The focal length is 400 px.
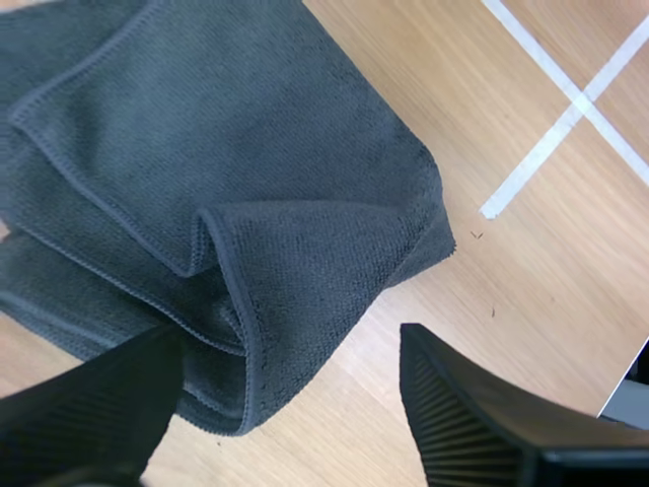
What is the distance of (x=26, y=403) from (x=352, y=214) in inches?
5.13

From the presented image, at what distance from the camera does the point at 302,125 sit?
21.1 centimetres

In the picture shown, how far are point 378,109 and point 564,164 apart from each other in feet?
0.468

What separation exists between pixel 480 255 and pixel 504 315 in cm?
4.1

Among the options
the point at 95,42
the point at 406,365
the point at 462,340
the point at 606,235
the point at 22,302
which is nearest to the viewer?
the point at 406,365

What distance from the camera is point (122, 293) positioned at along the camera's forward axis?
0.556 ft

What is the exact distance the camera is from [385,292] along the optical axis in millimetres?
230

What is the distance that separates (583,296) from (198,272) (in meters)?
0.244

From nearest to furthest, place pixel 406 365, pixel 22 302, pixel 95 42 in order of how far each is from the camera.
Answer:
pixel 406 365 → pixel 22 302 → pixel 95 42

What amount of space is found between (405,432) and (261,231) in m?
0.148

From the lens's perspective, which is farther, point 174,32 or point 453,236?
point 453,236

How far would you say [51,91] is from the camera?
0.177 m

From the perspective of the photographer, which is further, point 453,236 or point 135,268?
point 453,236

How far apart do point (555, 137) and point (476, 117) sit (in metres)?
0.062

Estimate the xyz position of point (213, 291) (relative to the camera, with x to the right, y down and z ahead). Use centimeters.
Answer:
(-5.6, 2.3, 18.6)

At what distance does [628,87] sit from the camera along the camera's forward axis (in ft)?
0.947

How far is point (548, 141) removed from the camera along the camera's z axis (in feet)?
0.876

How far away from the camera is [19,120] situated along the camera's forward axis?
0.171 metres

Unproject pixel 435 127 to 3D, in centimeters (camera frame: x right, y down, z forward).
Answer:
(6.5, -7.3, 24.8)

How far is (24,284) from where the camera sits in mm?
160

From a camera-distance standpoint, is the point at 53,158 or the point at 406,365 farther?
the point at 53,158

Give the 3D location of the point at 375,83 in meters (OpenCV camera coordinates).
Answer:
(0.027, -0.098, 0.242)

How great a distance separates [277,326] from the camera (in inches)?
6.10
